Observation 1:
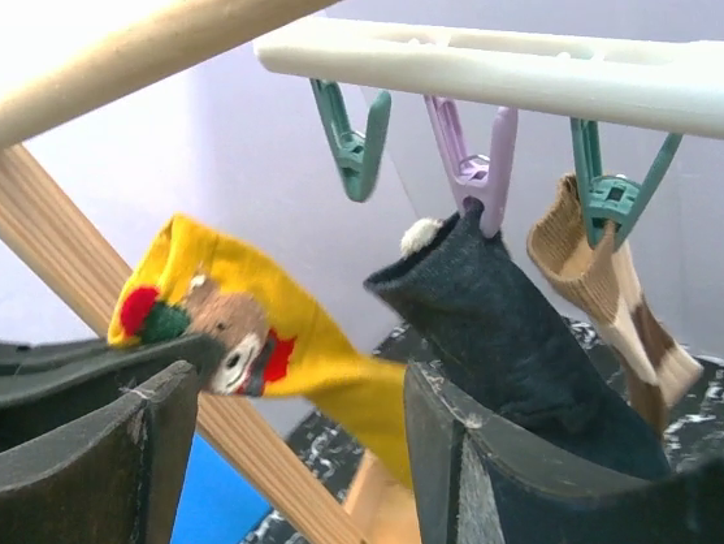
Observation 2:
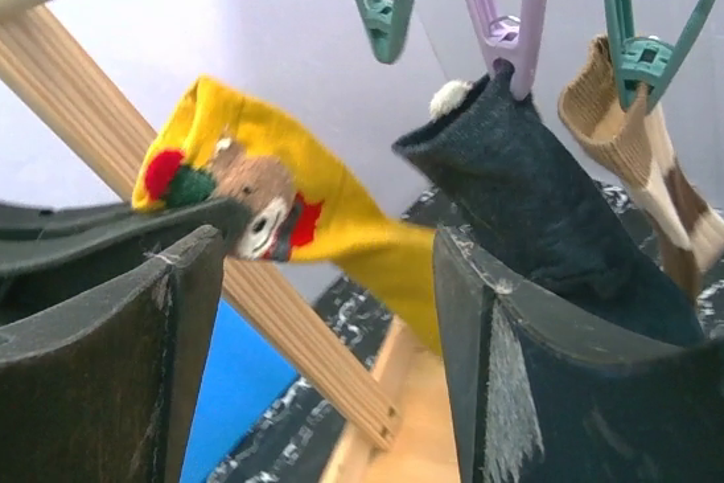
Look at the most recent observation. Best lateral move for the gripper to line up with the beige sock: right.
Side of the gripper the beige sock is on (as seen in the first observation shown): right
